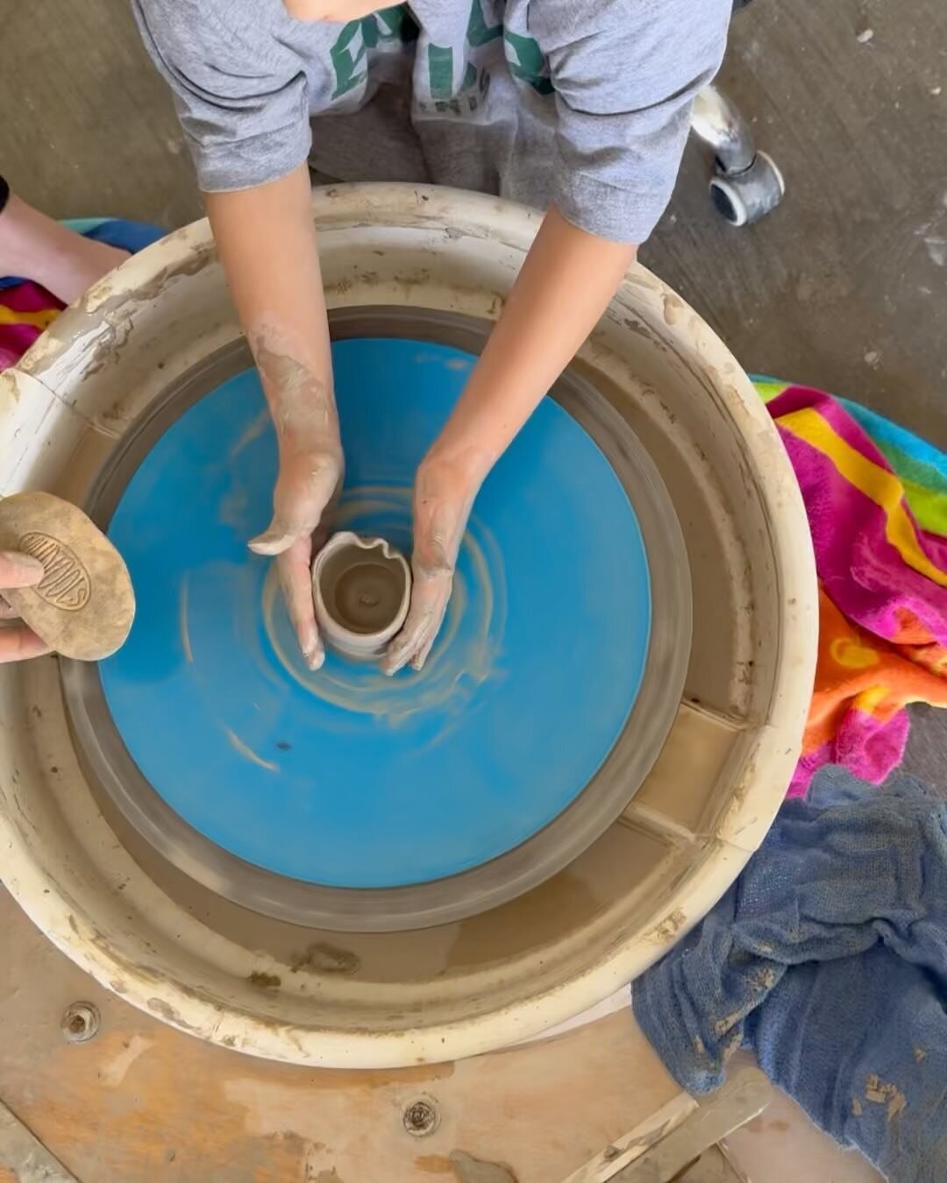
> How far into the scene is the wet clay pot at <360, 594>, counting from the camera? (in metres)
0.852 m
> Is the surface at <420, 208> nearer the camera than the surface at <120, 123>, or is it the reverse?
the surface at <420, 208>
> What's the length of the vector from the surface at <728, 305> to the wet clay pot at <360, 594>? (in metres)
0.395 m
